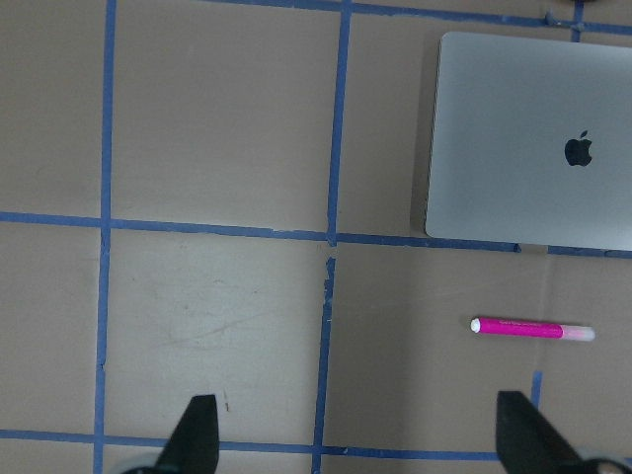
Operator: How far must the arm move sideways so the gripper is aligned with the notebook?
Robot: 20.9 centimetres to the right.
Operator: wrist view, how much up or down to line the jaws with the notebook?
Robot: 11.0 centimetres up.
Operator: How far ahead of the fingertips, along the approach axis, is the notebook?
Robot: Approx. 33.7 centimetres.
